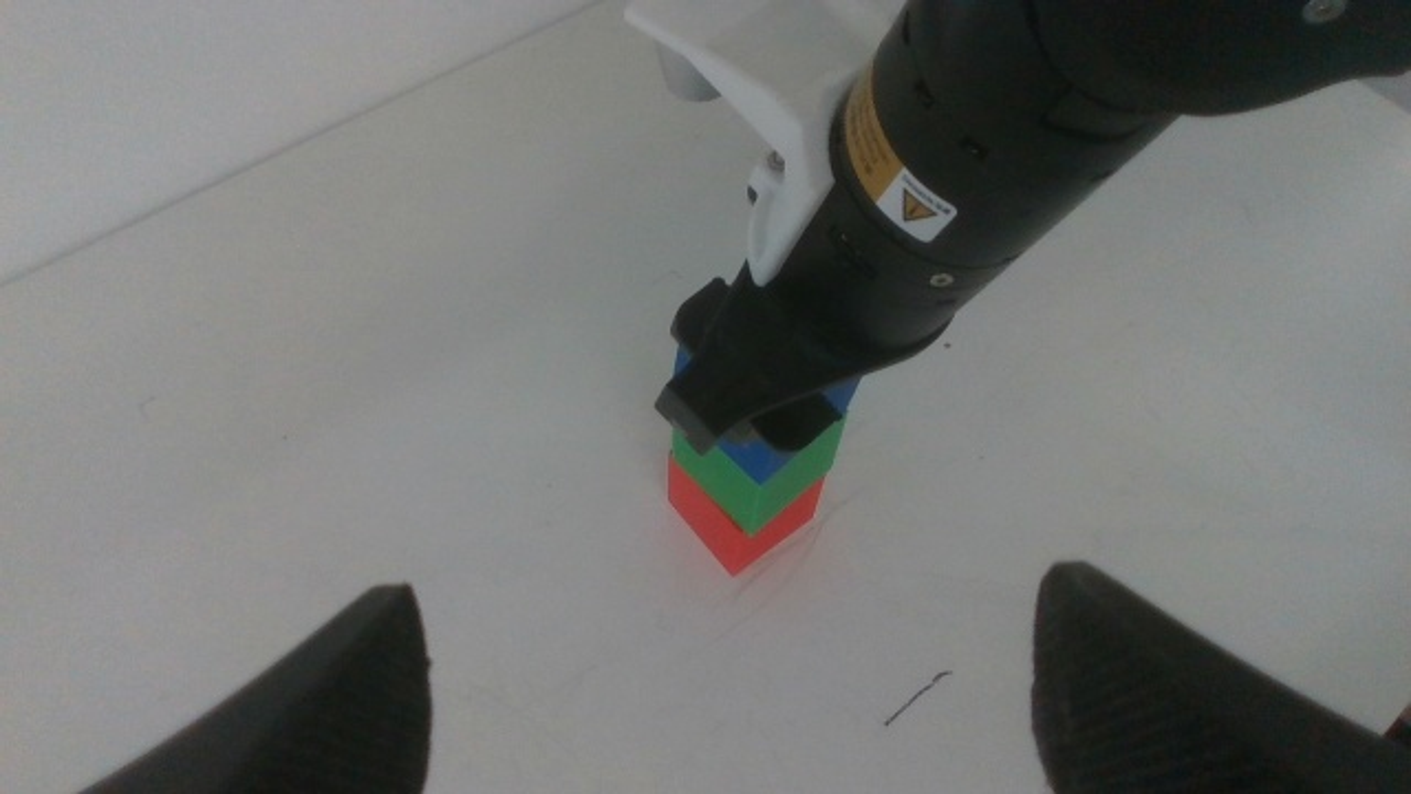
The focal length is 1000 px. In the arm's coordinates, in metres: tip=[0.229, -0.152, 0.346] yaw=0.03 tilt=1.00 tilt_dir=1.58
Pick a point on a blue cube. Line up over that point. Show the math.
Blue cube: pixel (761, 451)
Going straight down, the gripper lands: below the picture
Offset right in the picture ≈ 0.021 m
Offset up in the picture ≈ 0.159 m
Picture right, in the arm's axes = (cos(yaw), sin(yaw)) = (cos(0.03), sin(0.03)) = (1.000, 0.030)
Picture up, in the arm's axes = (-sin(yaw), cos(yaw)) = (-0.030, 1.000)
Move = offset right × picture right + offset up × picture up = 0.021 × (1.000, 0.030) + 0.159 × (-0.030, 1.000) = (0.016, 0.160) m
Target = tip + move = (0.229, -0.152) + (0.016, 0.160) = (0.245, 0.008) m
Distance to move = √(0.016² + 0.160²) = 0.161 m
Lined up before the move (within 0.02 m)? 0.161 ≥ 0.02, so no
